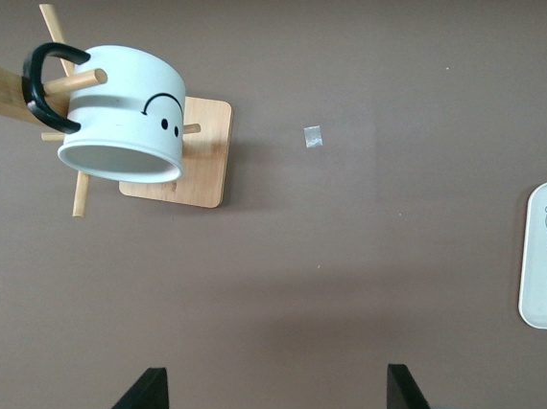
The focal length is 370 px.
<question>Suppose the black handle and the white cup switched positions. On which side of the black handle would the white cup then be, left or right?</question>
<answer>Left.</answer>
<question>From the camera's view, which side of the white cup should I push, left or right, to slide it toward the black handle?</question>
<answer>Right.</answer>
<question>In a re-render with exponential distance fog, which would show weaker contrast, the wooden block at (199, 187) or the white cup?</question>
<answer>The wooden block.</answer>
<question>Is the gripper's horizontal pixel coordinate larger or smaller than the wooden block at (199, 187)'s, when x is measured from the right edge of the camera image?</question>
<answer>Smaller.</answer>
